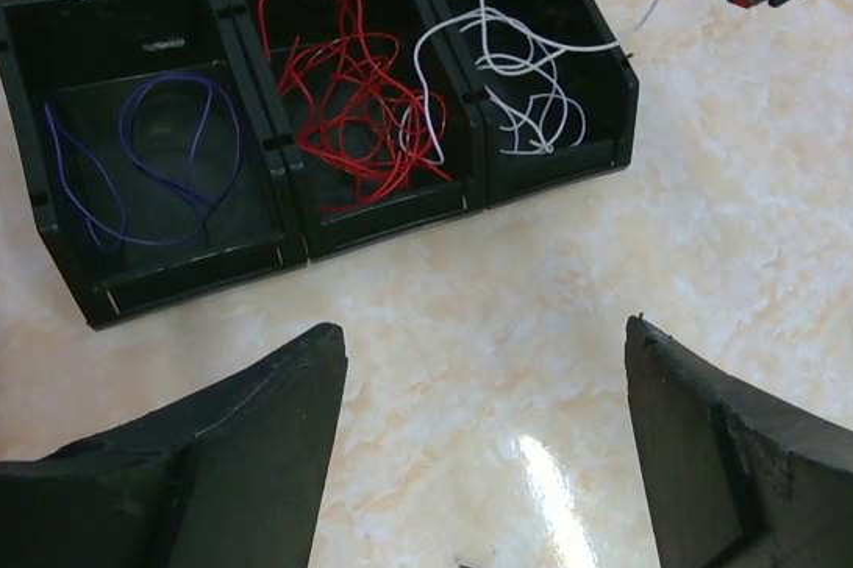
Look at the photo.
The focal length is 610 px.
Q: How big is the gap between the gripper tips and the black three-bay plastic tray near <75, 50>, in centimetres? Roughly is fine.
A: 36 cm.
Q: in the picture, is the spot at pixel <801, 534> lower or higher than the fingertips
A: Lower.
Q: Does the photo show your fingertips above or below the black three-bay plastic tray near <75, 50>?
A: Below.
